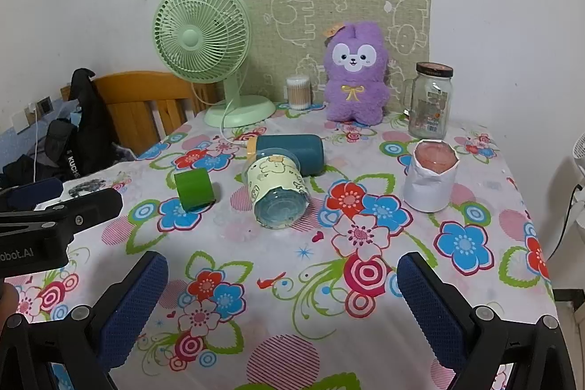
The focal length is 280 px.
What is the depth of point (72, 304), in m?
0.22
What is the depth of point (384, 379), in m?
0.16
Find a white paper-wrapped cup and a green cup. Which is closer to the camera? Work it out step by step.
White paper-wrapped cup: at (431, 179), depth: about 27.8 cm
Green cup: at (194, 190), depth: about 33.8 cm
Compare the depths: 27.8 < 33.8
Answer: white paper-wrapped cup
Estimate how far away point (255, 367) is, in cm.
18.1
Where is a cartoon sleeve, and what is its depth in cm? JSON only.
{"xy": [275, 174], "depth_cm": 29.7}
